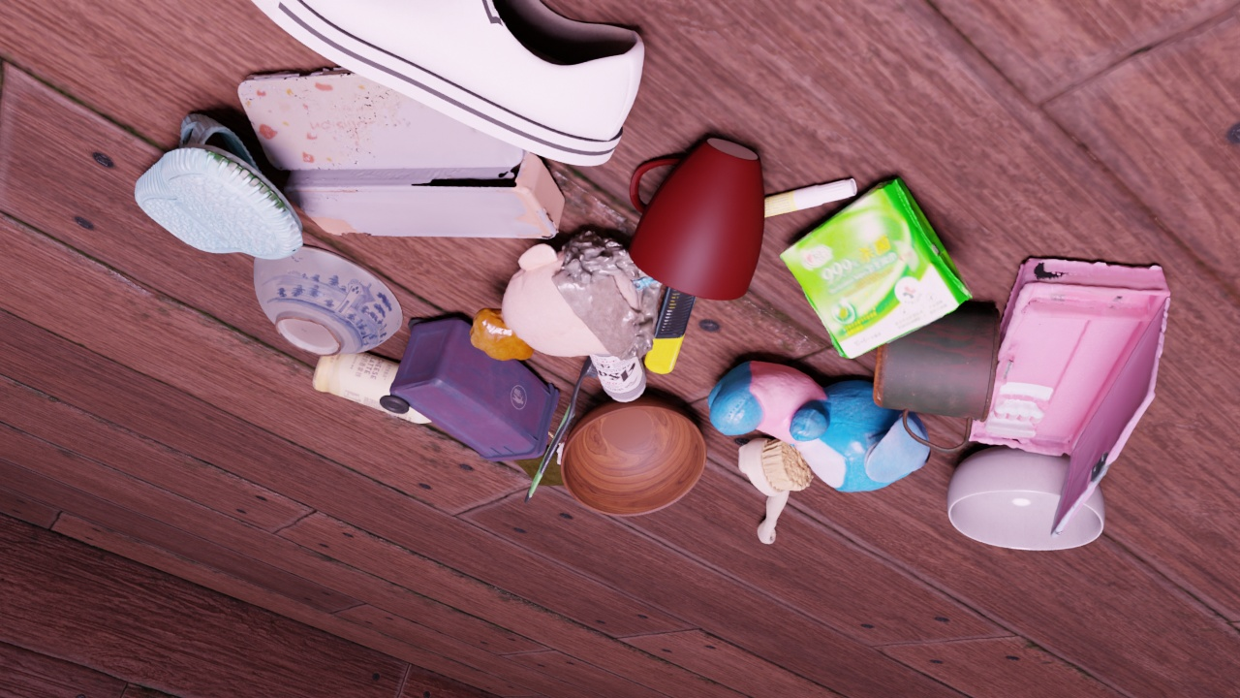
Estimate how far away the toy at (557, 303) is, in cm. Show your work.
Edge pixels: (474, 342), (652, 340)
True size: about 14.5 cm
Size in the image = sqrt((652 - 474)^2 + (342 - 340)^2) = 178 px
Focal length: about 890 px
Depth = focal length * true size / size in the image = 890 * 14.5 / 178 = 72.5 cm
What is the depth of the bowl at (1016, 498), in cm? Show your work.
Edge pixels: (948, 488), (1105, 517)
True size: about 14.8 cm
Size in the image = sqrt((1105 - 948)^2 + (517 - 488)^2) = 160 px
Depth = focal length * true size / size in the image = 890 * 14.8 / 160 = 82.3 cm
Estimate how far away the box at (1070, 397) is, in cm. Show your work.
Edge pixels: (1122, 264), (1049, 536)
True size: about 21.1 cm
Size in the image = sqrt((1122 - 1049)^2 + (536 - 264)^2) = 282 px
Depth = focal length * true size / size in the image = 890 * 21.1 / 282 = 66.6 cm
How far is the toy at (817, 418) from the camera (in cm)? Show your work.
Edge pixels: (726, 373), (921, 467)
True size: about 19.2 cm
Size in the image = sqrt((921 - 726)^2 + (467 - 373)^2) = 216 px
Depth = focal length * true size / size in the image = 890 * 19.2 / 216 = 79.1 cm
